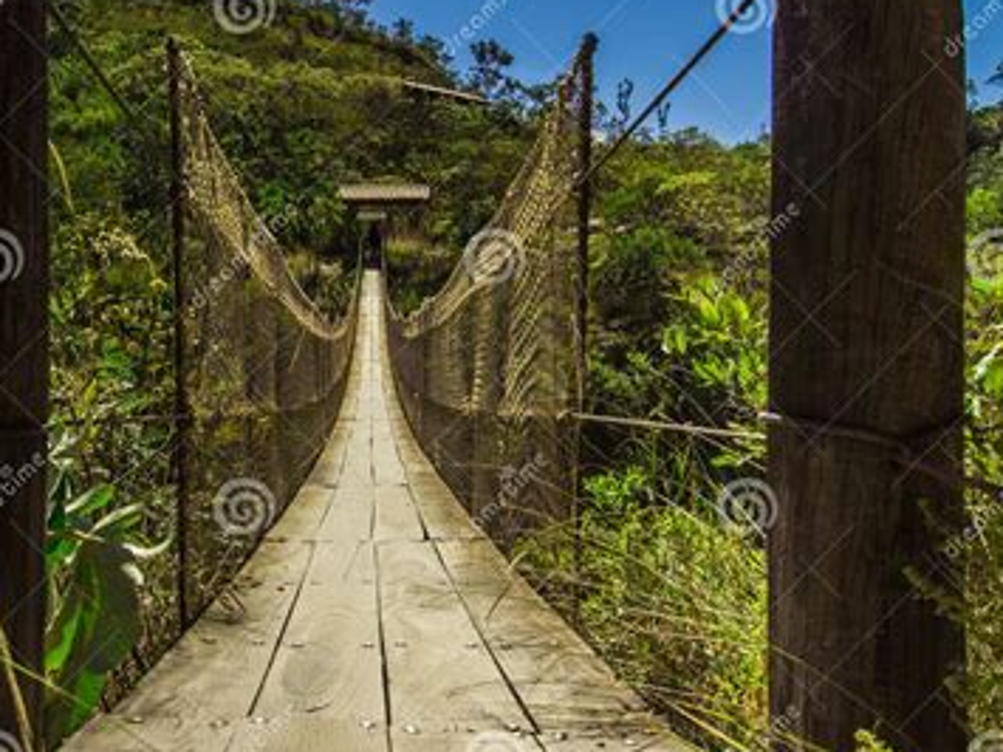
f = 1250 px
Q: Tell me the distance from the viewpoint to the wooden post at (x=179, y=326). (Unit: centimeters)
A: roughly 356 cm
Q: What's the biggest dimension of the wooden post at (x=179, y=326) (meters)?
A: roughly 1.65 m
